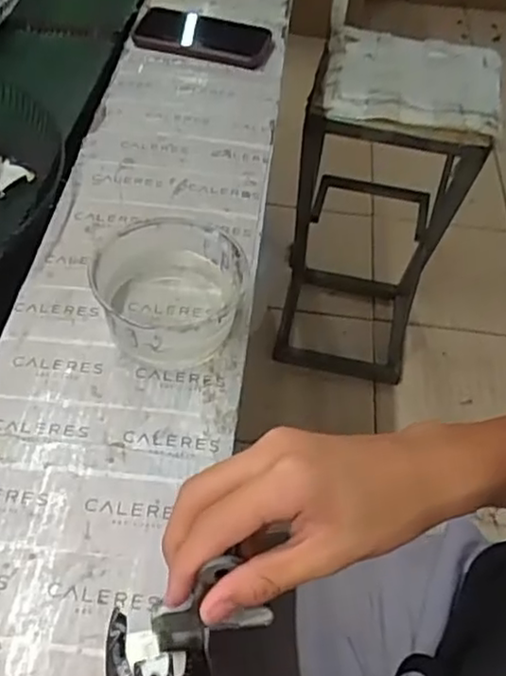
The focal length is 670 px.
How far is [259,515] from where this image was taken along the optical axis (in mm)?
301

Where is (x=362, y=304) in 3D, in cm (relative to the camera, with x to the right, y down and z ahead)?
(27.5, -8.4, 169.0)

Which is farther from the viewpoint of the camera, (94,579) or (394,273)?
(394,273)

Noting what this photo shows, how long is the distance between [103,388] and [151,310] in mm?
75

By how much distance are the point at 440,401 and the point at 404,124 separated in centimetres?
69.9

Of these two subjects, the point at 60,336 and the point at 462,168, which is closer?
the point at 60,336

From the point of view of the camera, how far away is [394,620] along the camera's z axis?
52.6cm

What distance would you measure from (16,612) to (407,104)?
37.37 inches

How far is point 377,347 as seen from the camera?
1.585 metres

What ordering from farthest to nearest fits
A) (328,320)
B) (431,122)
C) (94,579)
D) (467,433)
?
1. (328,320)
2. (431,122)
3. (94,579)
4. (467,433)

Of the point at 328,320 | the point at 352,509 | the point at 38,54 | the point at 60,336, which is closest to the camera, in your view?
the point at 352,509

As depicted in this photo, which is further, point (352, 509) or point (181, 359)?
point (181, 359)

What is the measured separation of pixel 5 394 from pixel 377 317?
1.268 metres

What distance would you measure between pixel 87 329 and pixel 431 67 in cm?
90.7

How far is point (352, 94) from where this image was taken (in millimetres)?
1076

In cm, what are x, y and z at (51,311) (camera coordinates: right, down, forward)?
(-16.5, -2.2, 54.9)

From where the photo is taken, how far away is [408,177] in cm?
144.9

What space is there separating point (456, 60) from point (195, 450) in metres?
0.997

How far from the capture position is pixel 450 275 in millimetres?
1730

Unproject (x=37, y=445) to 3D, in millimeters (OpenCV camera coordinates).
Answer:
(-153, 76, 474)

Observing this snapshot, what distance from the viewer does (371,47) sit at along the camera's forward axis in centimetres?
118.8

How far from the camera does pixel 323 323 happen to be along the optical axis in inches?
64.77

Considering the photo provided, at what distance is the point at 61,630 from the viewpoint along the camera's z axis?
0.401m
